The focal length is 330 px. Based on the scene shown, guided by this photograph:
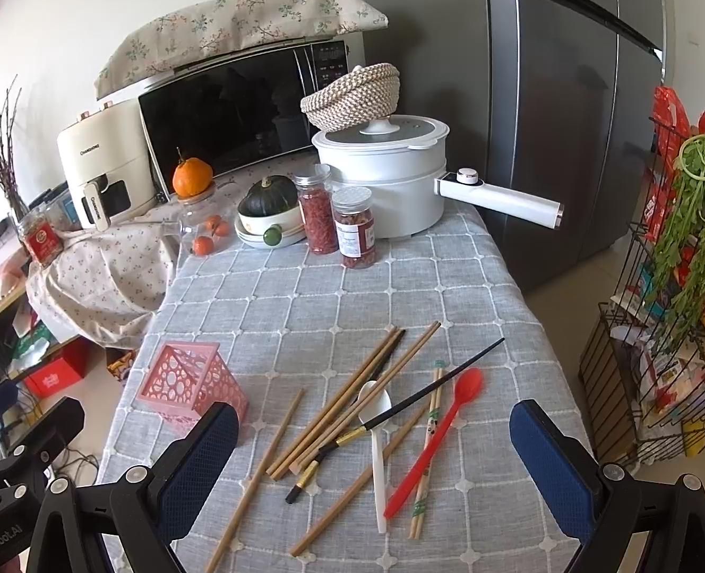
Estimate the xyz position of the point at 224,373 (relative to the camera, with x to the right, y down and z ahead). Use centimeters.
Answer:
(-13.2, 8.7, 31.0)

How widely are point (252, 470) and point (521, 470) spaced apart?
26.7 cm

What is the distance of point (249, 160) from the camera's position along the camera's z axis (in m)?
0.65

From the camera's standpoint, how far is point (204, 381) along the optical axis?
0.27m

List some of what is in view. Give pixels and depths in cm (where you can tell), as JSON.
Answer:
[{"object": "white spoon", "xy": [377, 447], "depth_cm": 28.1}, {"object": "white pot", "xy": [389, 176], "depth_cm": 47.1}, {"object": "red spoon", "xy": [437, 442], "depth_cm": 27.7}, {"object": "bowl", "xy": [281, 222], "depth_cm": 54.3}, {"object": "black chopstick", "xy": [426, 391], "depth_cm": 32.3}, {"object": "wire rack", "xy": [692, 335]}]

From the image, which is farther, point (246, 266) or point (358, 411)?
point (246, 266)

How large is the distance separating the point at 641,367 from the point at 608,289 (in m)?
0.59

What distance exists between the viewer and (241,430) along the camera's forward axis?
1.067 feet

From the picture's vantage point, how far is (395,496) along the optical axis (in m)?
0.24

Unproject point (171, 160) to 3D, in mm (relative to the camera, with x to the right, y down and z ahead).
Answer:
(-378, -266, 569)

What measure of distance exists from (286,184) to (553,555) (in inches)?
25.71

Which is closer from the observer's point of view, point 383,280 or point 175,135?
point 383,280

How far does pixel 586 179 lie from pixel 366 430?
0.80 metres

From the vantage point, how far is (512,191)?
1.451 ft

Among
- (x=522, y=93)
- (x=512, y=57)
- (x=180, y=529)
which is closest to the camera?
(x=180, y=529)

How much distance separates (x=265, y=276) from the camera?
0.53m

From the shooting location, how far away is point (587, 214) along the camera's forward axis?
737 mm

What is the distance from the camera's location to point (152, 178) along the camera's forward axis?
662 mm
